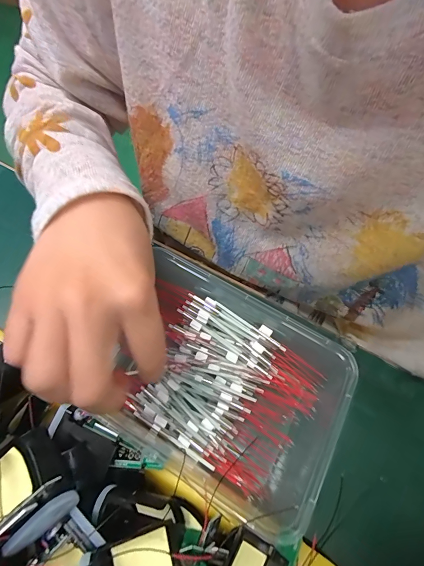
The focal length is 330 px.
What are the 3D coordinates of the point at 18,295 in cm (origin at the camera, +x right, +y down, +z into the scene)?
(-9.4, 0.5, 16.3)

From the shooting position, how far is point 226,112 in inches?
7.83

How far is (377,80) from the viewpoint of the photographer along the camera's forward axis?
0.484 feet

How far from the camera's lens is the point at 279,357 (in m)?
0.244

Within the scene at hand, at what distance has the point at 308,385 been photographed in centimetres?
23.5

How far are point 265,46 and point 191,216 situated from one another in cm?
13.5

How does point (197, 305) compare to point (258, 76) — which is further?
point (197, 305)

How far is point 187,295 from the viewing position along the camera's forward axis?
0.251m

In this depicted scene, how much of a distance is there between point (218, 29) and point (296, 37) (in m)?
0.047

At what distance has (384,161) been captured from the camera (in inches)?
6.45

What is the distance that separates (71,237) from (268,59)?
13.8 centimetres

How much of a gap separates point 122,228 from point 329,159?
0.392 ft

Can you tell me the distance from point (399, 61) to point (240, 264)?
17.2 cm

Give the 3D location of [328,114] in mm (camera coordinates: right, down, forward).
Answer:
(62, -89, 171)

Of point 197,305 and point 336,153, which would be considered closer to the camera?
point 336,153

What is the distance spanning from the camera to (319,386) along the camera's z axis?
0.233 m

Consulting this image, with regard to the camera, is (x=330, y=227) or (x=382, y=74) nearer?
(x=382, y=74)

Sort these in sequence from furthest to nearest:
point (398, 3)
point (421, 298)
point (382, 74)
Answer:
1. point (421, 298)
2. point (382, 74)
3. point (398, 3)

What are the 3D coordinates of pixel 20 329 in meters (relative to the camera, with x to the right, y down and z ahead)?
(-0.089, 0.021, 0.157)

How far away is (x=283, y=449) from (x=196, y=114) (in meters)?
0.223

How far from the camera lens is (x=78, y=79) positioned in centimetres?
23.8

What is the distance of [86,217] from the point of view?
0.176m

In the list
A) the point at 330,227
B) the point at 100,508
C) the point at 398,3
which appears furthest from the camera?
the point at 330,227
